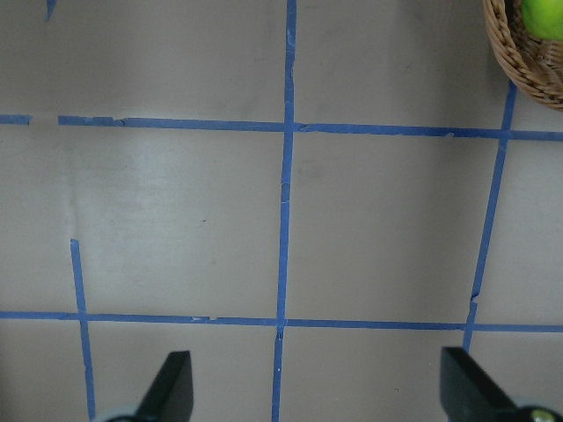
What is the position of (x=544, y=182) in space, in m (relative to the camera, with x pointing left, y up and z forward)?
(-0.294, 0.032, 0.460)

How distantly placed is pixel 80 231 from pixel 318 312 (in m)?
0.30

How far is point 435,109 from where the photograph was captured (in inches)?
17.22

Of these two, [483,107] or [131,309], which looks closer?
[483,107]

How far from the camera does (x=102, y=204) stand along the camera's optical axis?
0.47 metres

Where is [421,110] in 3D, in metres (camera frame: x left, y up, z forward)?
(-0.148, 0.108, 0.437)

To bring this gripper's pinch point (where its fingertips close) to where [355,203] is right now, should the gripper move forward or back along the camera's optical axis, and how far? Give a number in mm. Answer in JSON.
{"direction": "forward", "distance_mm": 306}

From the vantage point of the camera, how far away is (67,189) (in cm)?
46.0

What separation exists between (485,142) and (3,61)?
520 millimetres

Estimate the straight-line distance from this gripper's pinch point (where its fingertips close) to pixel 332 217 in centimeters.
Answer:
31.8

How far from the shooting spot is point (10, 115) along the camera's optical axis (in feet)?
1.44

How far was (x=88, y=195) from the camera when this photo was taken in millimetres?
462

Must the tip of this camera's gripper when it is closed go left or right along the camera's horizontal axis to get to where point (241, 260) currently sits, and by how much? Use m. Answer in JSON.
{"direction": "left", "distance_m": 0.061}

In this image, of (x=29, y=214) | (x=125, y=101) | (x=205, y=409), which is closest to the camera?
(x=125, y=101)

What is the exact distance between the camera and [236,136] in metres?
0.45

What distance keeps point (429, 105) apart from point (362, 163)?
92 millimetres

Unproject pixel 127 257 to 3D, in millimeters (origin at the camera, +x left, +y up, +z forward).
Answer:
(183, -54, 483)

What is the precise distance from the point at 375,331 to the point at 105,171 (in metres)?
0.37

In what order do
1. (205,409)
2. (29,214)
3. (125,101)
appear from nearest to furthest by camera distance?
(125,101) < (29,214) < (205,409)

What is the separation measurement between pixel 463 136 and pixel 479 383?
0.38 m

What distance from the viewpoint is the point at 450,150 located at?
1.475 feet

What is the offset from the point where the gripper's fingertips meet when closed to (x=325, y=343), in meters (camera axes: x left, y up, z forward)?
(-0.042, -0.109, 0.356)

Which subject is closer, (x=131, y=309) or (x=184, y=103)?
(x=184, y=103)

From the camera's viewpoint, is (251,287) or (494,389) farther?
(251,287)

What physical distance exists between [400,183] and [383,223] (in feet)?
0.17

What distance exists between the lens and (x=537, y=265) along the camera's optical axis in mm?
488

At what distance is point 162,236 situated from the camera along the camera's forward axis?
476mm
